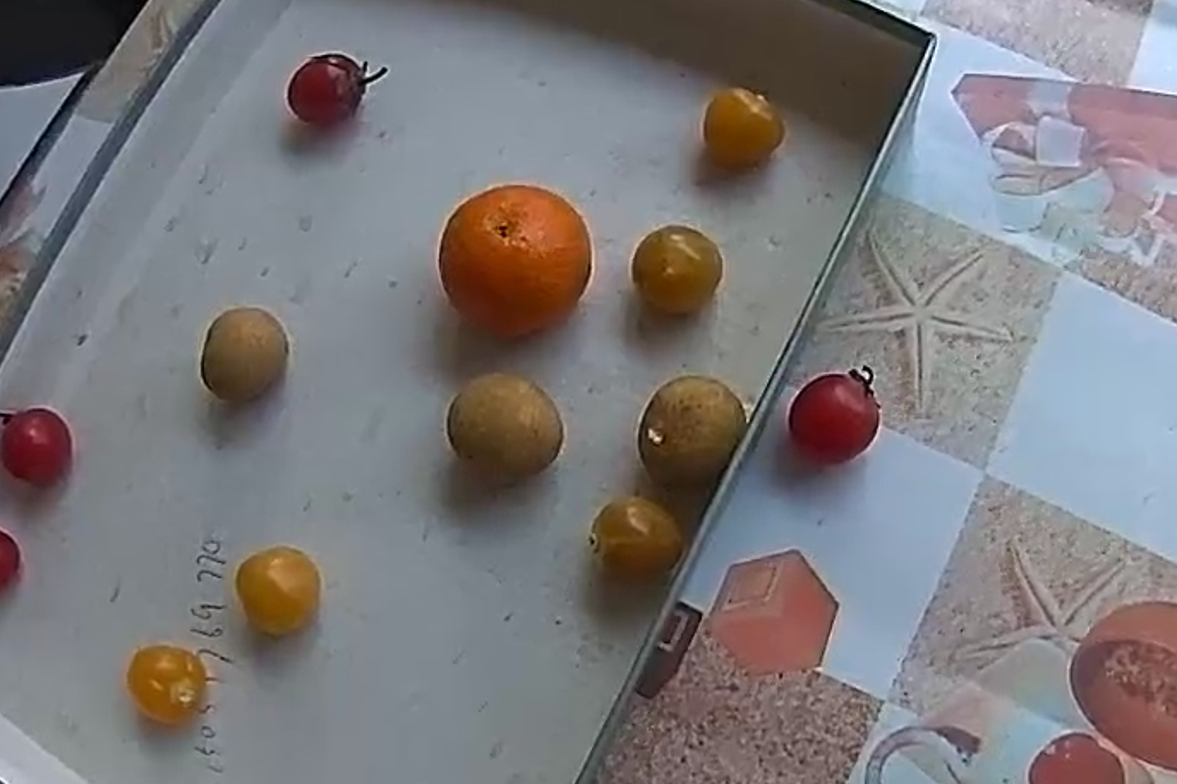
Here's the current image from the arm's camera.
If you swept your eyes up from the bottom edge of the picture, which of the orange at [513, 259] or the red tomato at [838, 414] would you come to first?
The red tomato.
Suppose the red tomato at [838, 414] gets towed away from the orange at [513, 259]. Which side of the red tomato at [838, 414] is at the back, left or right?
Left.
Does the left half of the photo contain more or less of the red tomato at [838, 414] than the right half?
Less.
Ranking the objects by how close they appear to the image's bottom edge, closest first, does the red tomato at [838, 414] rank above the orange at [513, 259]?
Yes.
